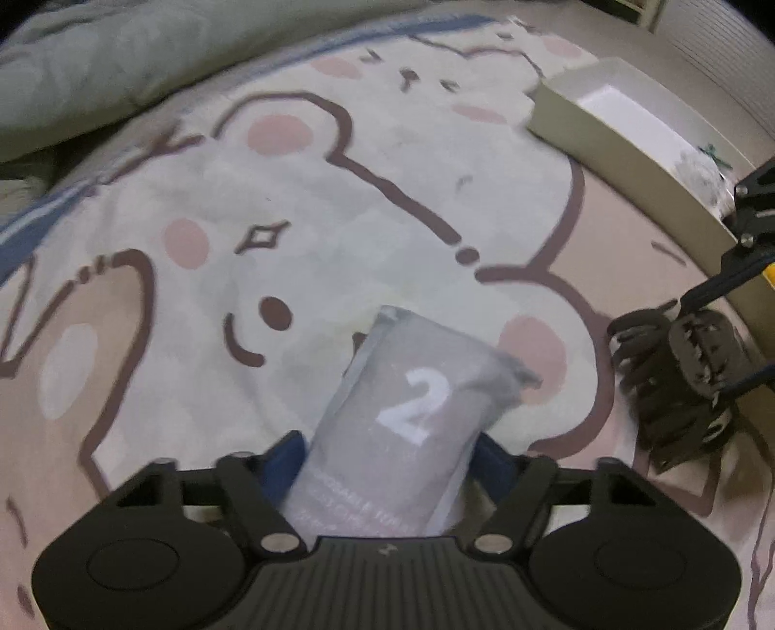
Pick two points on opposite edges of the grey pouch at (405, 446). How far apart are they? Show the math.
Physical size ≈ 6.0 cm
Edge pixels: (329, 404), (463, 478)
Size in pixels = √((463 - 329)² + (478 - 404)²) = 153 px
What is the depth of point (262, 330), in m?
0.173
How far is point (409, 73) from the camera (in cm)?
26.2
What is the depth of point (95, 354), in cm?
16.1
